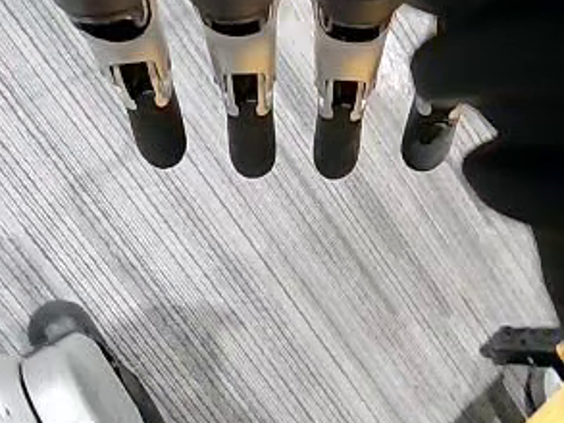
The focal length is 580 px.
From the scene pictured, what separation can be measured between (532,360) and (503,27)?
2.238 feet

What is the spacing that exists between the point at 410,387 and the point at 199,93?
15.44 inches

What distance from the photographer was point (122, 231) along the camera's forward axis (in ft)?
1.869

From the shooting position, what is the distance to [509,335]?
26.20 inches

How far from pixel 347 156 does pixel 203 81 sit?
456 millimetres

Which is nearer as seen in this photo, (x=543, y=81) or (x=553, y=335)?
(x=543, y=81)

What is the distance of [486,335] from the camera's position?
0.671m

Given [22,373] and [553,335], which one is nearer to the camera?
[22,373]

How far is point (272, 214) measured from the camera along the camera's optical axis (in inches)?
24.30

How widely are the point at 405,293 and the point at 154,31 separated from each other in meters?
0.555

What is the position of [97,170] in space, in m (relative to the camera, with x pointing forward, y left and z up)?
(0.573, 0.177, 0.038)

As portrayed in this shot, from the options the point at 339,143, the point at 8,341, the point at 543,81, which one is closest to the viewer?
the point at 543,81

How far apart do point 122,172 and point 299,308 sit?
225 mm

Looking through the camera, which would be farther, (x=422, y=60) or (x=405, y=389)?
(x=405, y=389)

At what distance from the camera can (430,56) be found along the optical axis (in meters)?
0.064

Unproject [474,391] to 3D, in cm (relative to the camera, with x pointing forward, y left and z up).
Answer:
(65.4, -22.4, -21.0)

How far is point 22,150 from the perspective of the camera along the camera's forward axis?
0.561m

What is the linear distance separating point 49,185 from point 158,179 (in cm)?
10.0

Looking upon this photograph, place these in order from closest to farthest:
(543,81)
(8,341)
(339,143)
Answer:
1. (543,81)
2. (339,143)
3. (8,341)

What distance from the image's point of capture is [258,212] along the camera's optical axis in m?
0.613

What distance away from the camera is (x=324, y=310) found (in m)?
0.617

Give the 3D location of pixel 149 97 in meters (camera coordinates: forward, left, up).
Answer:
(0.155, 0.034, 0.029)

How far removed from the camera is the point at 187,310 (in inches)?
22.62
